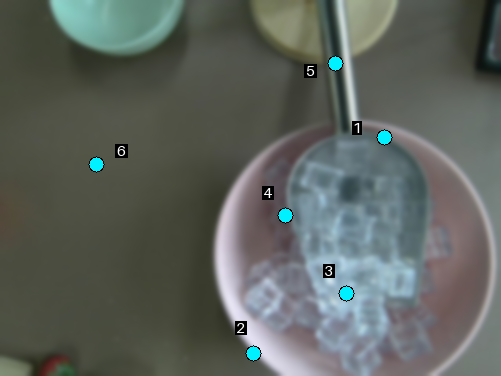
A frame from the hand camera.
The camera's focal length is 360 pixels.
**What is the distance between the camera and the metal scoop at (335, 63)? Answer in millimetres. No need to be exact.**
245 mm.

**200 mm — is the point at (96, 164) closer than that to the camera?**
No.

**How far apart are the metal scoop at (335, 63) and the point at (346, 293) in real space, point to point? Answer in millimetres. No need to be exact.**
165 mm.

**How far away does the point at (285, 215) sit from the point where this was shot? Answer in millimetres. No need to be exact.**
335 mm.

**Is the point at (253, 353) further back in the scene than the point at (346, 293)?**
Yes.

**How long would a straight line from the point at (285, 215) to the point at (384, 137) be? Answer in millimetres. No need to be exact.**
122 mm.

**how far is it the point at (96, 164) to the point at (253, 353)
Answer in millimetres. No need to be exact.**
258 mm.

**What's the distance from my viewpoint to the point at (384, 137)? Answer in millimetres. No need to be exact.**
246 mm.

